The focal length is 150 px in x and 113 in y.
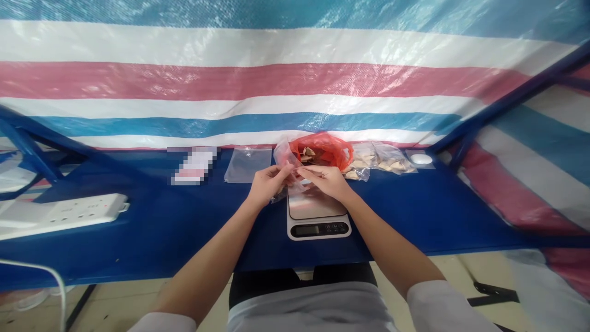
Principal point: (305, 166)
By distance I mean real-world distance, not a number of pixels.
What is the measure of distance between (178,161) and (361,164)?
542 millimetres

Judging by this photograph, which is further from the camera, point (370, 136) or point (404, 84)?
point (370, 136)

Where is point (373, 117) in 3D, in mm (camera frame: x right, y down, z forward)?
(191, -182, 413)

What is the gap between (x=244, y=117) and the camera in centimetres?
37.9

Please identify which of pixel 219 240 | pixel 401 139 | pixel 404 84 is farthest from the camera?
pixel 401 139

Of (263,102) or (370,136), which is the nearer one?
(263,102)

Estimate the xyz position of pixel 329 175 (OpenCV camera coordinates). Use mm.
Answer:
(45, 25, 285)

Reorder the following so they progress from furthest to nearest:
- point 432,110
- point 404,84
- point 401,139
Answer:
1. point 401,139
2. point 432,110
3. point 404,84

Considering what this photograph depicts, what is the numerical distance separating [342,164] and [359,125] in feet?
0.548

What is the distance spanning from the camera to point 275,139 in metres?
0.463

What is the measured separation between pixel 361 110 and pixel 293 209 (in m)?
0.360

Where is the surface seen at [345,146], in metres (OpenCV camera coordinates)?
(0.111, -0.072, 0.408)

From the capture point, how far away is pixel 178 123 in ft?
1.212

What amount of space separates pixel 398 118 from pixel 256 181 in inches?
18.09

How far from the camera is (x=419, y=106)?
39.3 centimetres

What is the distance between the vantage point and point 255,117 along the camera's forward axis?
0.388m

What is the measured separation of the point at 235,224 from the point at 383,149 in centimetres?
46.4

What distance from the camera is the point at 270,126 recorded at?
1.392 feet

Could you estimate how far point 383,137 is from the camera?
0.516m

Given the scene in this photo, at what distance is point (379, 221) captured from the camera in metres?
0.272

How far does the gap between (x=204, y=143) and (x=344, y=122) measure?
1.417 feet

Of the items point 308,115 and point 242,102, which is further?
point 308,115

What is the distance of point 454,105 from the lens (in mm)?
401
